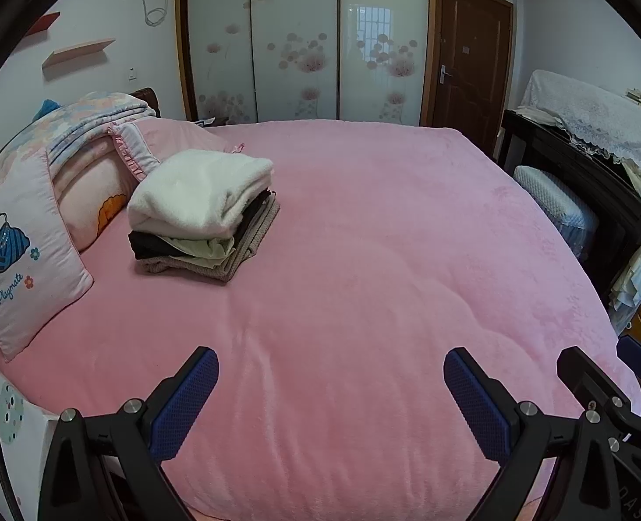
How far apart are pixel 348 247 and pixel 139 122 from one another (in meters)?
0.91

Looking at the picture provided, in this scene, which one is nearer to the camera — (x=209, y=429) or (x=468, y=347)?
(x=209, y=429)

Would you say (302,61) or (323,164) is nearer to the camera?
(323,164)

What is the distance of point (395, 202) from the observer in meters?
0.79

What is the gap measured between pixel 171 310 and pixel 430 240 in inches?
25.18

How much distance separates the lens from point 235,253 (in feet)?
1.96

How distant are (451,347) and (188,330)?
0.50 m

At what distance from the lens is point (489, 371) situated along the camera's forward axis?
1.224 feet

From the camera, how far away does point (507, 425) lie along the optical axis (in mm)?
64

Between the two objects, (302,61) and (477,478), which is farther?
(302,61)

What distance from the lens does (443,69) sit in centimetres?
210.1

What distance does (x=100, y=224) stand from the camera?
71.2cm

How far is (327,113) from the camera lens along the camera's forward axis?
2.15 m

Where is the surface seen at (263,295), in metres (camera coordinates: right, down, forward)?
(-0.114, 0.071, 0.532)

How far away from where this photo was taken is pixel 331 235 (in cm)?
67.6

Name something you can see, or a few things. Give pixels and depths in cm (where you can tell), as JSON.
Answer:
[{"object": "pillows", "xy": [27, 256]}, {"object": "bed", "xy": [373, 283], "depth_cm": 54.7}]

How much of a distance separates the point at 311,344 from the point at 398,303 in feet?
0.61

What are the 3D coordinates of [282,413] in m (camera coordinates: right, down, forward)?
(-0.059, 0.229, 0.356)
